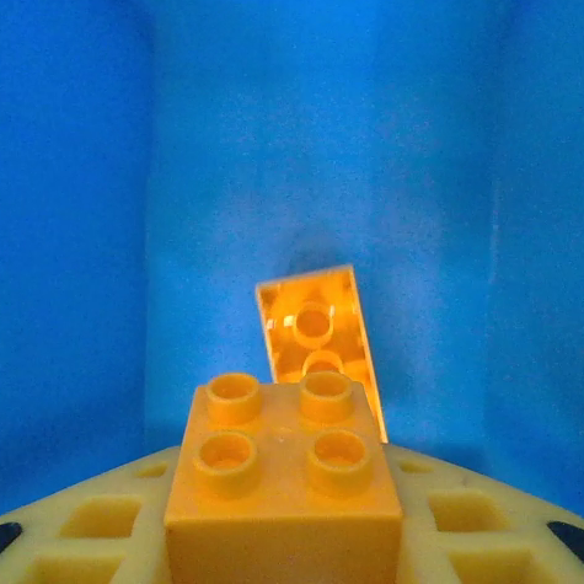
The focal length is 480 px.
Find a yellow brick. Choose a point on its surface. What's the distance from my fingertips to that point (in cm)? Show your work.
Where the fingertips would meet: at (283, 471), depth ≈ 9.3 cm
Yellow brick: at (283, 494), depth ≈ 6.4 cm
Ahead = object depth − fingertip depth = 6.4 − 9.3 = -2.9 cm
Right of the fingertips ≈ 0.0 cm
Down from the fingertips ≈ -0.8 cm
Distance = √(ahead² + right² + down²) = √((-2.9)² + 0.0² + (-0.8)²) = 3.0 cm
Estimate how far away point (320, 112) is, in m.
0.174
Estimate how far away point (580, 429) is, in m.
0.113
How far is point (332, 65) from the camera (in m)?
0.173
